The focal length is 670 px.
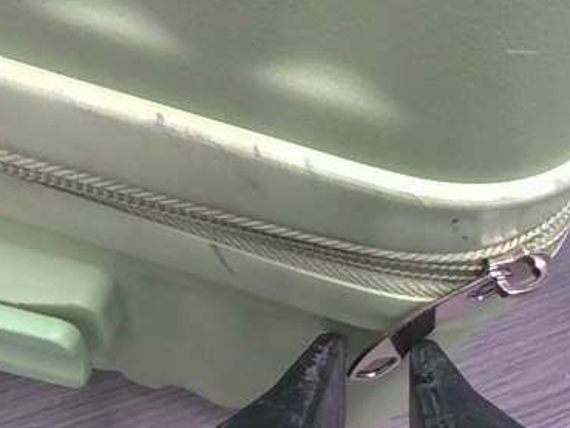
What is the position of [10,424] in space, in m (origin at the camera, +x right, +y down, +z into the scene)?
(-0.086, 0.067, 0.221)

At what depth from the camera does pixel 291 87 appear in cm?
10.9

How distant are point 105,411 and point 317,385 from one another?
137 millimetres

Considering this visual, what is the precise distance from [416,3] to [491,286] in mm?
57

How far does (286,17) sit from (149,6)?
0.067 ft

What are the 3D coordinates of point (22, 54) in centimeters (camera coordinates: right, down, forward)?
(-4.1, -2.5, 11.7)

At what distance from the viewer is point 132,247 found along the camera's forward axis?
0.142 metres

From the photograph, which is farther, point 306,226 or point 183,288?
point 183,288

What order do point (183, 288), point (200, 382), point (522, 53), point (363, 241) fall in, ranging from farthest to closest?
point (200, 382) → point (183, 288) → point (363, 241) → point (522, 53)

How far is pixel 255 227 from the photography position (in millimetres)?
125

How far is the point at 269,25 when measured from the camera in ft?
0.338

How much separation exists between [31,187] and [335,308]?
0.062m

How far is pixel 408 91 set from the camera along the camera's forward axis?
106 mm

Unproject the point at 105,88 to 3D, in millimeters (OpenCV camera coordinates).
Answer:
(-29, -20, 117)

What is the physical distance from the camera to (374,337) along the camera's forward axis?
0.465 ft

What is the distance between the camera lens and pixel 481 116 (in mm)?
106

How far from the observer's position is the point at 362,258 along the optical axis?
12.6 centimetres

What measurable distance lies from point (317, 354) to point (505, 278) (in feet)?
0.130

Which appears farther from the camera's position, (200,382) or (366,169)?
(200,382)

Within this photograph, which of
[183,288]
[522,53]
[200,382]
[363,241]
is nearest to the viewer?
[522,53]

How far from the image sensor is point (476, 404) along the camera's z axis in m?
0.098

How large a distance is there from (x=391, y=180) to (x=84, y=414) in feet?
0.511

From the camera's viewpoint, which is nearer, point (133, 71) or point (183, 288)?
point (133, 71)
